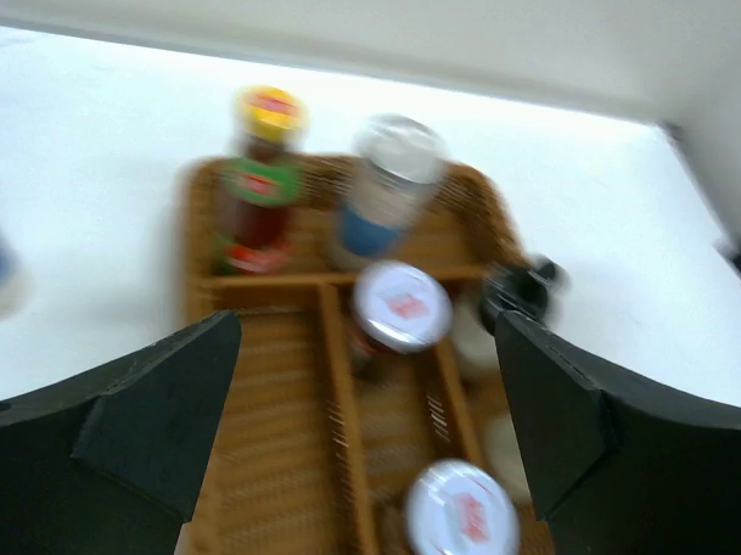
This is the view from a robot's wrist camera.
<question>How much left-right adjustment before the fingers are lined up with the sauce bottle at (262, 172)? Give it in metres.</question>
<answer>left 0.067 m</answer>
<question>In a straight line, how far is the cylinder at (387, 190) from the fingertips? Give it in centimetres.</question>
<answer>19.7 cm</answer>
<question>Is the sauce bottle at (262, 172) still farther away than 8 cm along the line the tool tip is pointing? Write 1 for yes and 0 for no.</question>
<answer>1</answer>
